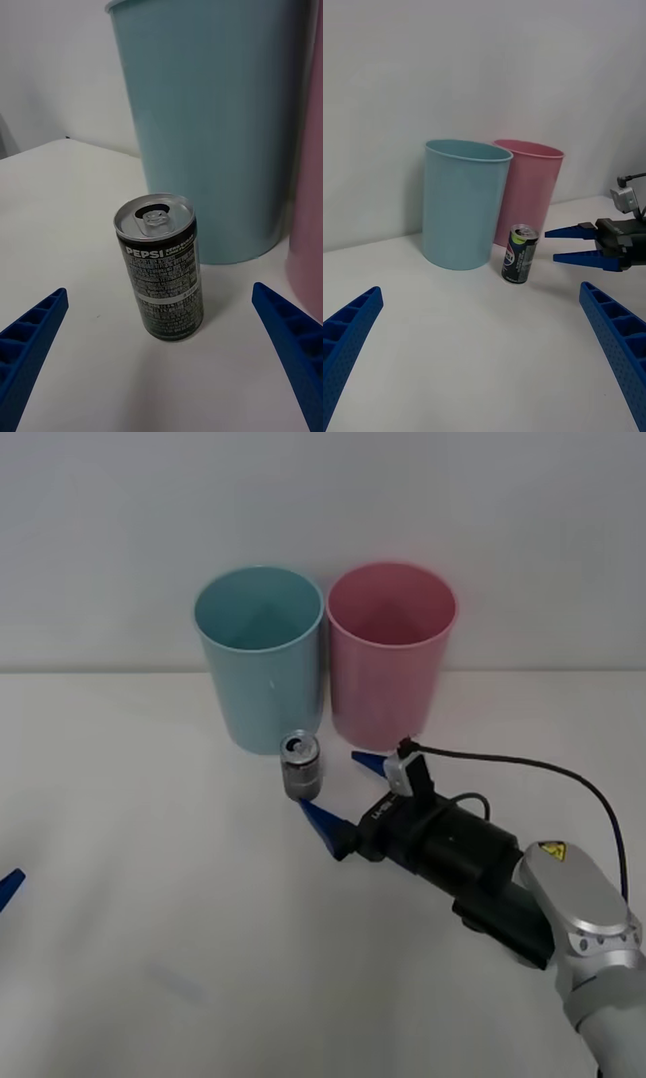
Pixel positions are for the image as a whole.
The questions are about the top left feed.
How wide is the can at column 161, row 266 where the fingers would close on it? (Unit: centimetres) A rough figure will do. about 5 cm
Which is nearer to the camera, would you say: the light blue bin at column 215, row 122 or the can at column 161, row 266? the can
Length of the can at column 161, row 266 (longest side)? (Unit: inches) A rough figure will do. about 4 in
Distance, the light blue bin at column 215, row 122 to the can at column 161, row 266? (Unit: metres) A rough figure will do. about 0.11 m
